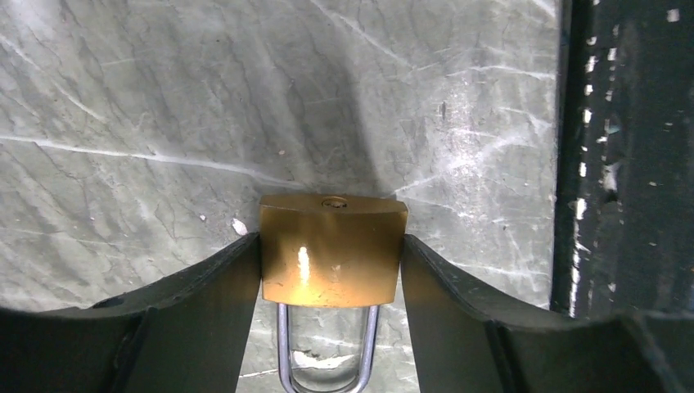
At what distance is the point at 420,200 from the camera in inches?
5.85

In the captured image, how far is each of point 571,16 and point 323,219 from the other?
11.3cm

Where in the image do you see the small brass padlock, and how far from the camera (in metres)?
[331, 250], 0.133 metres

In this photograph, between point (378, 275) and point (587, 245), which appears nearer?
point (378, 275)

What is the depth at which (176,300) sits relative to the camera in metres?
0.076

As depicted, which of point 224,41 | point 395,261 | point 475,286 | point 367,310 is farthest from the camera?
point 367,310

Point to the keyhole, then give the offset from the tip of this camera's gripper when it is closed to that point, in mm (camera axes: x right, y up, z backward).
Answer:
[333, 201], offset (1, 17, 10)

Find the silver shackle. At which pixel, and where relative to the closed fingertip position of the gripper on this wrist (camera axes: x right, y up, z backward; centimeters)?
(327, 360), offset (-0.3, -6.6, -3.3)

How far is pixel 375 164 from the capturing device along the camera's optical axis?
14.1 cm

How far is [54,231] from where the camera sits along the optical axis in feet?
0.481

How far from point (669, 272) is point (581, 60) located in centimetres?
11.7

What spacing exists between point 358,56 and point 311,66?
1.7cm

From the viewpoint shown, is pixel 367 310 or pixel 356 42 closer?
pixel 356 42

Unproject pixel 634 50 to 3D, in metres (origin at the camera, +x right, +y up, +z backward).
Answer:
(0.105, 0.054, -0.127)

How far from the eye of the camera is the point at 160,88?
12.6cm

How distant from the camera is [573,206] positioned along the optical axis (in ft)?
0.501

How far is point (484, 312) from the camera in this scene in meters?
0.070

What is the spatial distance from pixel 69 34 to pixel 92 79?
0.015m

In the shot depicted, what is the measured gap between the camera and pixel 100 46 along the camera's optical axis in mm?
120

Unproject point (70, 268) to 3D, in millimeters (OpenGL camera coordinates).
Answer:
(-121, -31, -154)
